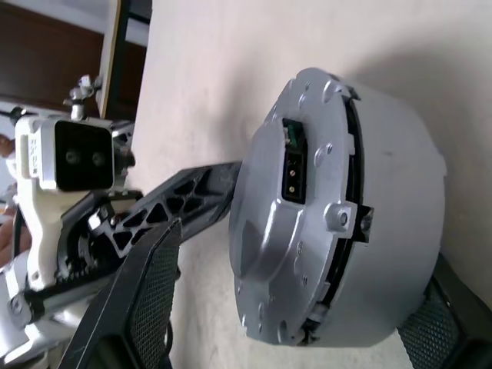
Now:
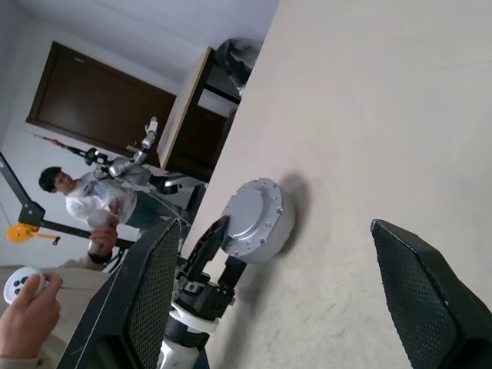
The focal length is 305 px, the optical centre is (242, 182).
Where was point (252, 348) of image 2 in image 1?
hidden
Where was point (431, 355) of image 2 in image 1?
on the gripper
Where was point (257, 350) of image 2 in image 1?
hidden
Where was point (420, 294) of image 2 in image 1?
on the gripper
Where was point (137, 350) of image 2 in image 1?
on the gripper
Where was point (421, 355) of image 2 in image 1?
on the gripper
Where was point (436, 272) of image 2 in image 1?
on the gripper
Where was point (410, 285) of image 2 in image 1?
on the gripper
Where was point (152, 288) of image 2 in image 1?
on the gripper
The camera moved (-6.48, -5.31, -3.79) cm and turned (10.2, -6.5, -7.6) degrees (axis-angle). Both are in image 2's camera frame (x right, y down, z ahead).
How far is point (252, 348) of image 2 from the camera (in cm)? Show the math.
Same point in image 1: hidden, so can't triangulate
Depth by eye ≈ 31.0 cm
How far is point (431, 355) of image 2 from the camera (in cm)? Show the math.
Same point in image 1: it moves with the camera, so can't triangulate
Depth by eye ≈ 6.8 cm
